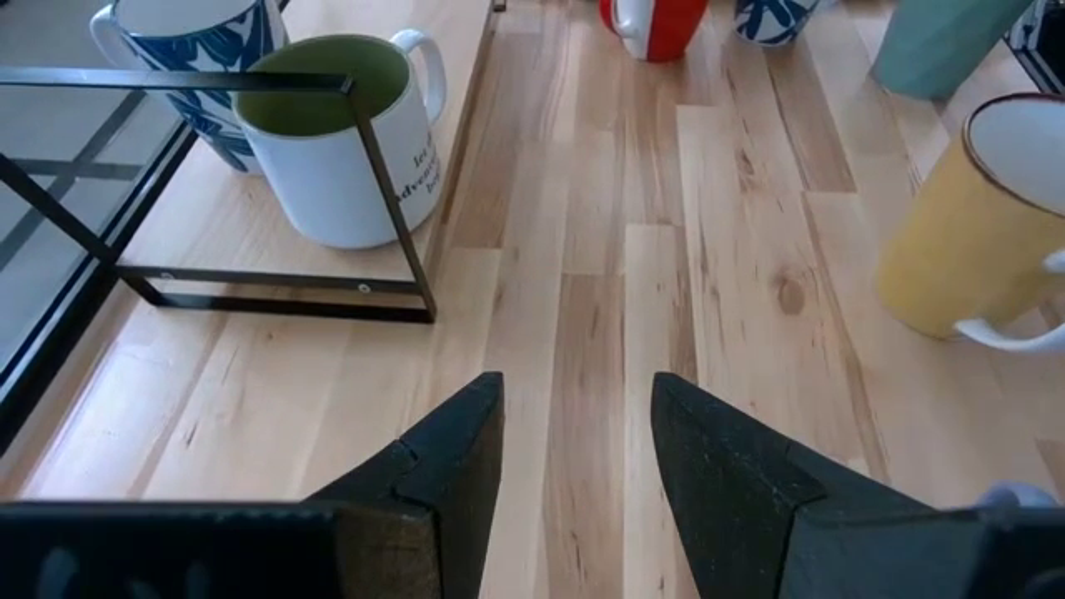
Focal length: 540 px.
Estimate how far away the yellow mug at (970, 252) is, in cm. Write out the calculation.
Physical size ~ 12.1 cm
Edges: (970, 117), (970, 336)
Size in the image = 336 - 117 = 219 px
Depth = focal length * physical size / size in the image = 540 * 12.1 / 219 = 29.8 cm
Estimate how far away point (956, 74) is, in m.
0.45
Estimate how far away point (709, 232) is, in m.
0.39
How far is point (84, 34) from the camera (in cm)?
231.9
